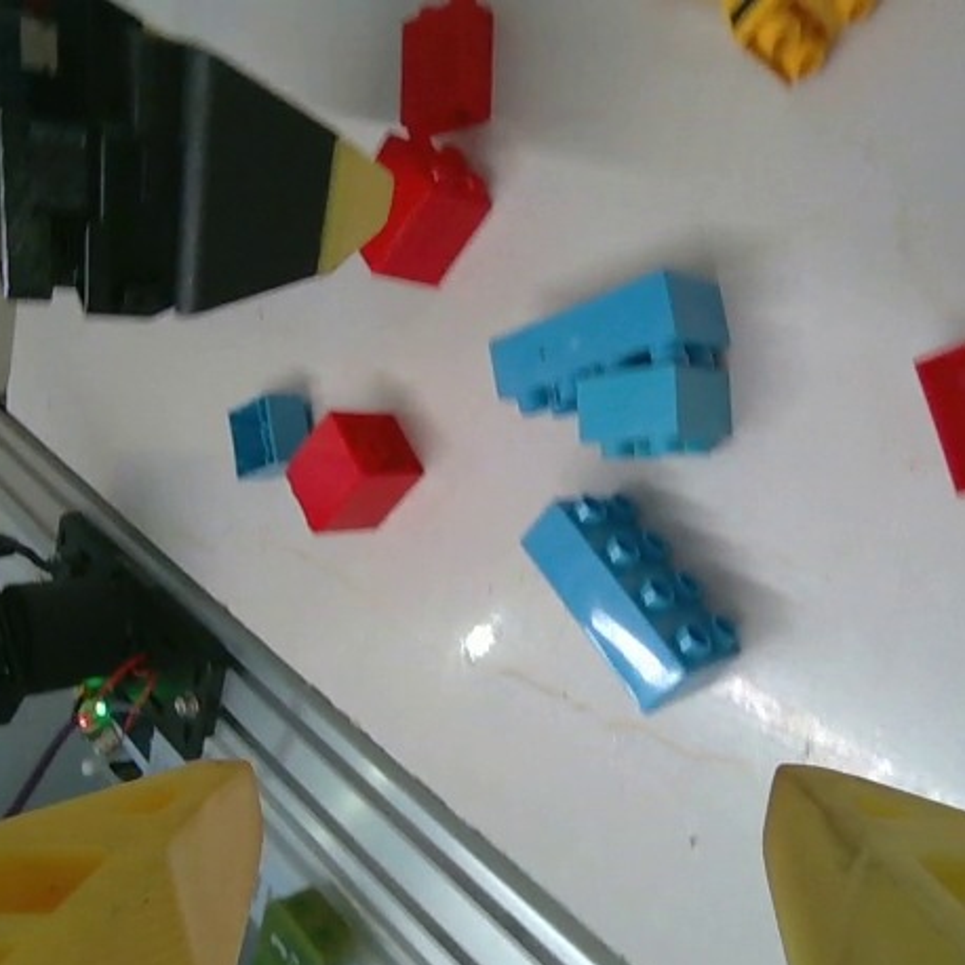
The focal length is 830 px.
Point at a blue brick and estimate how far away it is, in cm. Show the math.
Position in the image: (633, 601)
Endpoints: (564, 500), (693, 675)
Size in pixels = sqrt((693 - 564)^2 + (675 - 500)^2) = 217 px
True size: about 6.1 cm
Distance = focal length * true size / size in pixels = 830 * 6.1 / 217 = 23.3 cm
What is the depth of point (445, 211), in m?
0.284
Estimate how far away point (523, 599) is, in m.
0.292
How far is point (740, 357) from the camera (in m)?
0.235
